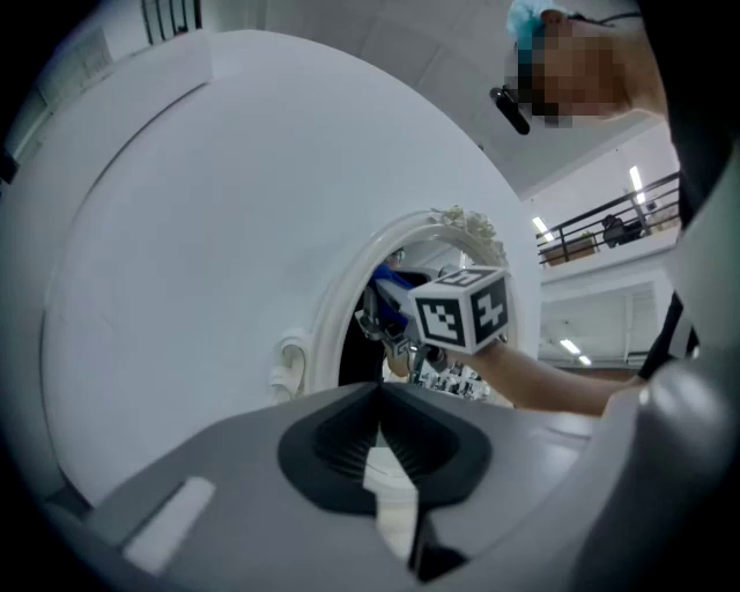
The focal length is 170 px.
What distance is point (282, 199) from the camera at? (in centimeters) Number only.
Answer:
27.5
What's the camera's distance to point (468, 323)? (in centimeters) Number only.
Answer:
13.9
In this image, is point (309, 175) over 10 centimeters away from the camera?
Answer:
Yes
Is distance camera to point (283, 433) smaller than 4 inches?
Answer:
Yes
